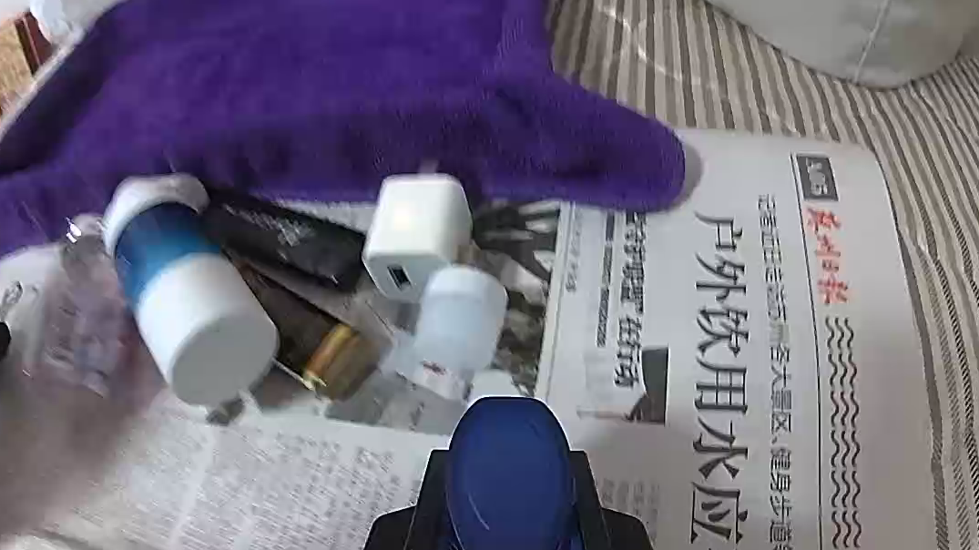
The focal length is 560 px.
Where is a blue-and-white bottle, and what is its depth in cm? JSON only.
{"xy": [183, 290], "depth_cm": 13.2}
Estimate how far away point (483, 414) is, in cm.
10.3
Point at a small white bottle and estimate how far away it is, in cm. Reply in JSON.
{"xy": [461, 317], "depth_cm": 14.5}
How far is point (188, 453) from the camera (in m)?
0.153
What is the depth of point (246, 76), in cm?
25.0
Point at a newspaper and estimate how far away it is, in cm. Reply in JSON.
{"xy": [725, 344], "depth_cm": 14.9}
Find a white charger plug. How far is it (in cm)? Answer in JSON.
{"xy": [415, 235], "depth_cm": 15.3}
